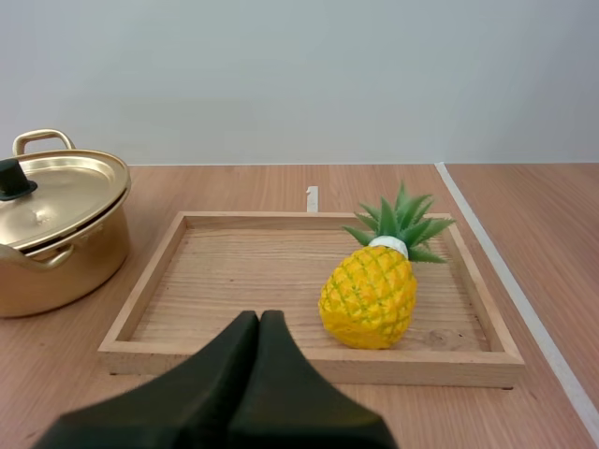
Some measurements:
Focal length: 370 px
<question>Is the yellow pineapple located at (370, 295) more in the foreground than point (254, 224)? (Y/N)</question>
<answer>Y</answer>
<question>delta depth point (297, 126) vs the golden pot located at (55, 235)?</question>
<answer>It's 0.211 m farther away.</answer>
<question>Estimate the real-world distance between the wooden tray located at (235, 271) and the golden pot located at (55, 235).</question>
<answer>They're about 0.132 m apart.</answer>
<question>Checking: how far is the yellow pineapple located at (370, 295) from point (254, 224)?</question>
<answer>Approximately 0.171 m.</answer>
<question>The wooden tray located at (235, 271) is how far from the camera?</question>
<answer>That's 0.309 m.</answer>
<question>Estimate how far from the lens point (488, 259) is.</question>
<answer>Point (488, 259) sits about 0.324 m away.</answer>
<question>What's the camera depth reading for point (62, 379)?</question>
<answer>It's roughly 0.240 m from the lens.</answer>
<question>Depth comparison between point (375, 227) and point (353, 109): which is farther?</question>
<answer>It would be point (353, 109).</answer>
